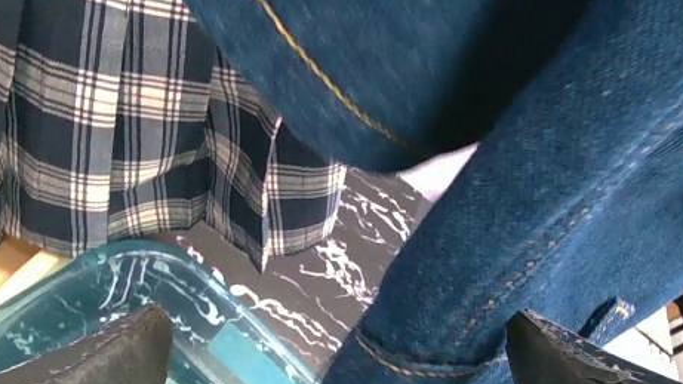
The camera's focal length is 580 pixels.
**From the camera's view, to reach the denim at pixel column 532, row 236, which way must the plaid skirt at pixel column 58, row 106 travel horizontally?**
right

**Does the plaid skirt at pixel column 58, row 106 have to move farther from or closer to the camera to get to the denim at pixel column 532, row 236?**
closer

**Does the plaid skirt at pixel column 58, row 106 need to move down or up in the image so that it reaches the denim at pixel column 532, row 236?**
down

